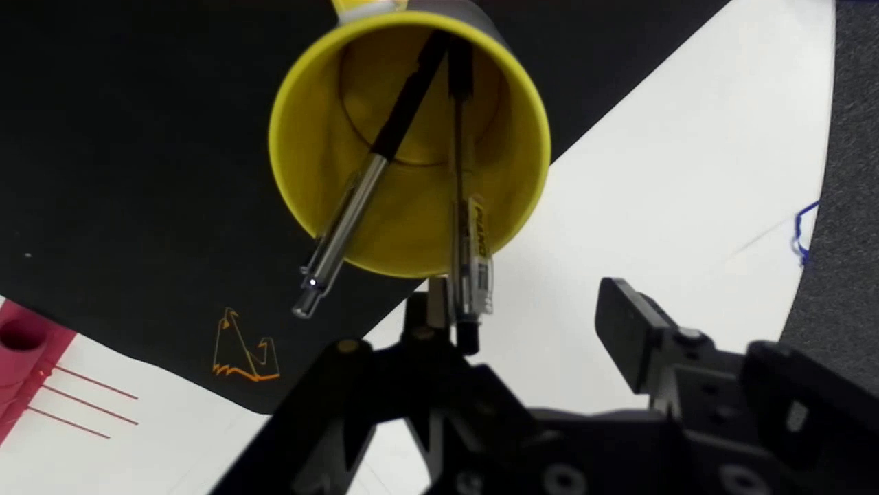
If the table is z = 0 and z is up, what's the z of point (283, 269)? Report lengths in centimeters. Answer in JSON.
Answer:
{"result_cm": 0.0}
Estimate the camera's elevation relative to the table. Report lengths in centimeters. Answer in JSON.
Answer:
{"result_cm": 24.1}
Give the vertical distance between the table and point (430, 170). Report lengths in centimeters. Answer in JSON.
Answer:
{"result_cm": 1.9}
